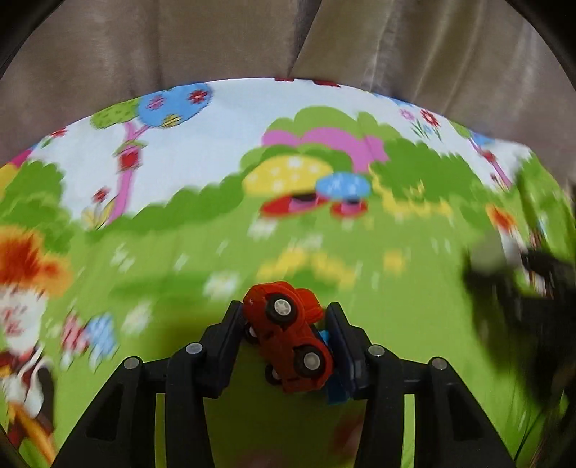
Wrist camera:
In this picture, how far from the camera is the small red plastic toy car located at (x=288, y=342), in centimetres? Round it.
8 cm
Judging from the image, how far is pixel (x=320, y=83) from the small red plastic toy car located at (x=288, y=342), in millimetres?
309 mm
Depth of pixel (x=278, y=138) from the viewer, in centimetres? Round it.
22 cm
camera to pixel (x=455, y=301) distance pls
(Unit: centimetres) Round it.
13 cm
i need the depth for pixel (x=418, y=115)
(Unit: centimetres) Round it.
27 cm
